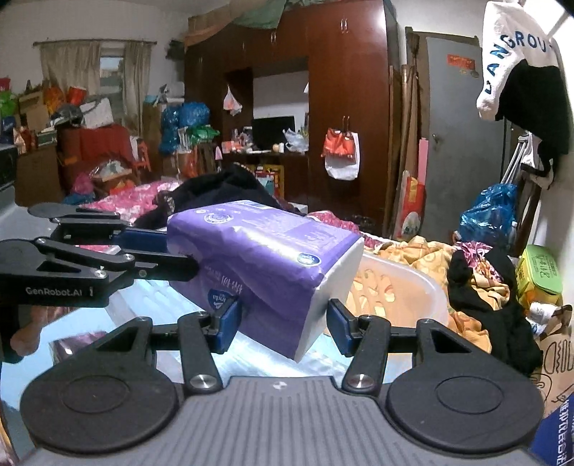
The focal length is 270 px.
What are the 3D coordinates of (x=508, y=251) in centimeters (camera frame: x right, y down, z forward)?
(117.7, 6.4, 103.0)

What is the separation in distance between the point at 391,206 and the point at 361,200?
1.014 ft

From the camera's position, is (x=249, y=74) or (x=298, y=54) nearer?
(x=298, y=54)

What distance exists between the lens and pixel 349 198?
2440 mm

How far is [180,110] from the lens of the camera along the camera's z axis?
2.868 m

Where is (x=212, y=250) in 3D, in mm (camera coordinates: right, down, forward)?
(-39, 6, 145)

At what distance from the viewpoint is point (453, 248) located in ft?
3.217

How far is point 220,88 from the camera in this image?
9.345ft

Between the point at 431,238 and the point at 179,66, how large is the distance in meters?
4.054

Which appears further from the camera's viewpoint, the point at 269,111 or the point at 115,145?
the point at 269,111

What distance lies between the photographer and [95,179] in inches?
90.06

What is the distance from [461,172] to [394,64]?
1.171 metres

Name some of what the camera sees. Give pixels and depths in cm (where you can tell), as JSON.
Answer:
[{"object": "tall wardrobe", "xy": [344, 108], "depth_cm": 216.9}, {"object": "curtain", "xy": [71, 65]}, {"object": "bed", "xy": [143, 197], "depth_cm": 182.6}]

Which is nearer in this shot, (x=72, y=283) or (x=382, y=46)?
(x=72, y=283)

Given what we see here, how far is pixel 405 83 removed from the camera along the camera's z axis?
2075mm

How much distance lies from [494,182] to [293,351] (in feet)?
8.818

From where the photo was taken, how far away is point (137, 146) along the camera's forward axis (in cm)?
307.0

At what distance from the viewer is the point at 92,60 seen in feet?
7.284
